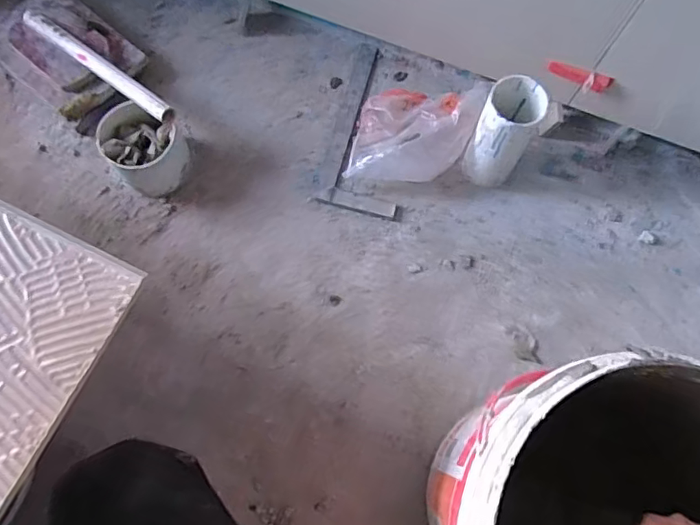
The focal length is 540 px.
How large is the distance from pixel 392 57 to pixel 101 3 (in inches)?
19.48

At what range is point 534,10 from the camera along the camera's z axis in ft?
2.68

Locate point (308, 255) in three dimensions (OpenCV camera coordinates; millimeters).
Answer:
(-62, -11, 806)

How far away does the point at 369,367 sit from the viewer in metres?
0.76

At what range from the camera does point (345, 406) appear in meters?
0.74

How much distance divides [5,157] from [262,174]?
40.7 cm

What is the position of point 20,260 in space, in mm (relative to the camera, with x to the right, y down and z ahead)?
(-259, -2, 424)

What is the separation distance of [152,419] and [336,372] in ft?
0.83

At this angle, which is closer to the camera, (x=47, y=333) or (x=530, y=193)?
(x=47, y=333)

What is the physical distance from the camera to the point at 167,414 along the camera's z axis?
729mm

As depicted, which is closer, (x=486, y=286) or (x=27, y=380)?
(x=27, y=380)

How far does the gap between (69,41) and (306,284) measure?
0.52m

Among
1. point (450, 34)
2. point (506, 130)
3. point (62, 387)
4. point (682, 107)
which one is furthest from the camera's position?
point (450, 34)

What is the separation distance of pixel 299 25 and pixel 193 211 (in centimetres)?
36.4

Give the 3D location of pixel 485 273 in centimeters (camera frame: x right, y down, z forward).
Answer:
(19.9, 1.7, 79.6)

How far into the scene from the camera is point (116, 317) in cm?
41.4

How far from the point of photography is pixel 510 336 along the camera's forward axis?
78.2 cm

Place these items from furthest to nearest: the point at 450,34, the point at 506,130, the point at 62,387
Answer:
the point at 450,34 > the point at 506,130 > the point at 62,387

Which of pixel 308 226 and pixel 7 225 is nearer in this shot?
pixel 7 225

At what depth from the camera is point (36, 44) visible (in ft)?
2.73

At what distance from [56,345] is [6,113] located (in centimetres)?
64.2

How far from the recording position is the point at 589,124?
0.84 metres

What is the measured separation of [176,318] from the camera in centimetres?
76.6
